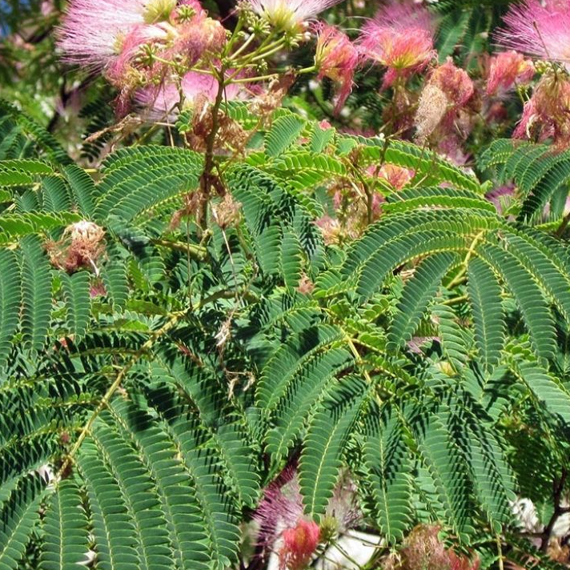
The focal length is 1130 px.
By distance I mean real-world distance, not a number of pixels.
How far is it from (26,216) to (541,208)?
3.86 ft

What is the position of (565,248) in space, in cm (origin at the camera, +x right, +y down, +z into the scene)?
(56, -7, 225)

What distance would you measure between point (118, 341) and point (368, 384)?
473mm

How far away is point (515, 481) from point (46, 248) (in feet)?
3.28

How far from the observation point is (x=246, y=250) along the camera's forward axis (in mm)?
2318

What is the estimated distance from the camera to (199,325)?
7.17ft

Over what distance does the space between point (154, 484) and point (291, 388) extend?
32 cm

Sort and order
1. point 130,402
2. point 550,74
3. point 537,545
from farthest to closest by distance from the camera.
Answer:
point 537,545, point 550,74, point 130,402

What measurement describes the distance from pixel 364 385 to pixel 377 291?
18cm

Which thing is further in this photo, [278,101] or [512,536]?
[512,536]

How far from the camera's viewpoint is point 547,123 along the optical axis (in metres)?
2.50

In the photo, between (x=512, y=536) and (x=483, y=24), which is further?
(x=483, y=24)

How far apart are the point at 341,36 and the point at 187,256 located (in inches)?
23.9

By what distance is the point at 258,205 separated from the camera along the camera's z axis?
88.0 inches

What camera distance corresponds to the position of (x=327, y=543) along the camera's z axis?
2.75m

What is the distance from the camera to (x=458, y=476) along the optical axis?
2.03 metres

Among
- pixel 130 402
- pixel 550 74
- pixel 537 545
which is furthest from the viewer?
pixel 537 545

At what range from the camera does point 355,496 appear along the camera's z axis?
2526 mm

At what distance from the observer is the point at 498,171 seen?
3.08 m

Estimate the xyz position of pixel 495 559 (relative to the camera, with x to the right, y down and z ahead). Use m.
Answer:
(0.51, 0.67, 2.73)

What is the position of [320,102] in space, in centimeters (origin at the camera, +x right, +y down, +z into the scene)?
(12, -63, 389)

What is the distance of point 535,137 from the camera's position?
2.96 meters

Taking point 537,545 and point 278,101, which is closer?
point 278,101
